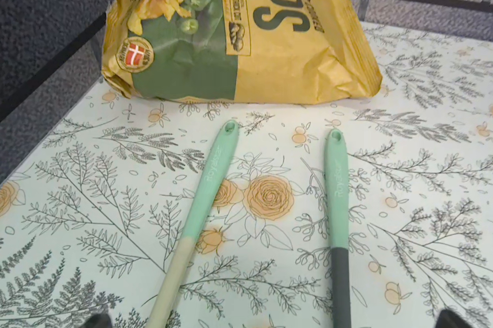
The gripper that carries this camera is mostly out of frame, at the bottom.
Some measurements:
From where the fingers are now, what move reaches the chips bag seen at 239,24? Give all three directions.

Left 2.4 centimetres; up 4.6 centimetres; forward 23.0 centimetres.

